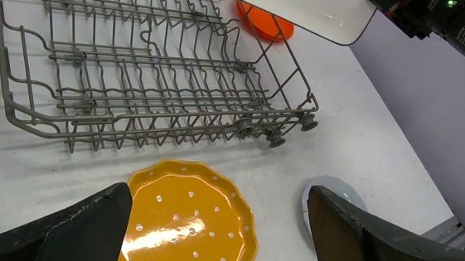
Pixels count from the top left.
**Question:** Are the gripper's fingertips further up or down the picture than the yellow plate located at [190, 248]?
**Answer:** up

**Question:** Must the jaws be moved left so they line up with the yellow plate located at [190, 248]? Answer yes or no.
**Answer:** yes

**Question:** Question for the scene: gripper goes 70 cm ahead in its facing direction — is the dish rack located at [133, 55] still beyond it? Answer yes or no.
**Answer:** no

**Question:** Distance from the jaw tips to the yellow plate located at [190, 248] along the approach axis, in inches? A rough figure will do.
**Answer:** 4 in

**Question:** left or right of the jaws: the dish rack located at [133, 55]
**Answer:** left

